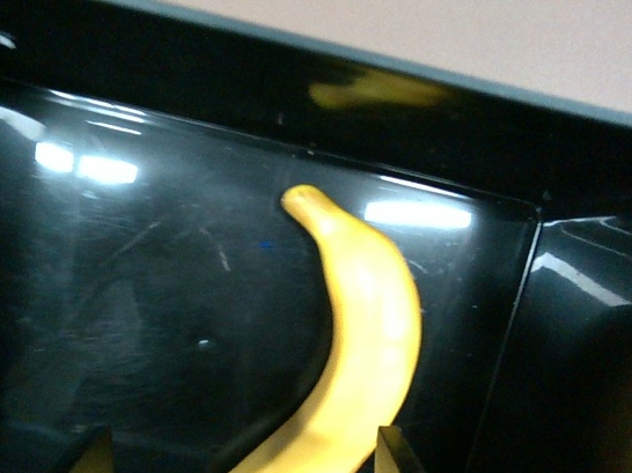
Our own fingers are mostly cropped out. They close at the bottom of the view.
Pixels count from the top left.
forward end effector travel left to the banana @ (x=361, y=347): 1 inch.
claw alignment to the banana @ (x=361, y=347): 2 inches right / 1 inch up.
